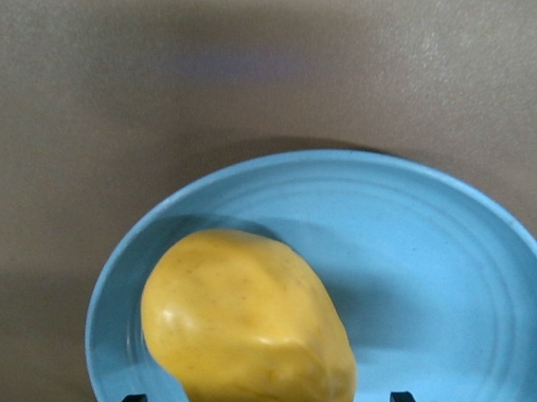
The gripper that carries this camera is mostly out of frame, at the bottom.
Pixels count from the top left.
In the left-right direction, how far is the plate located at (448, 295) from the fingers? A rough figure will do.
Right by 7 cm
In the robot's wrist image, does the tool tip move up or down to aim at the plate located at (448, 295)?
Up
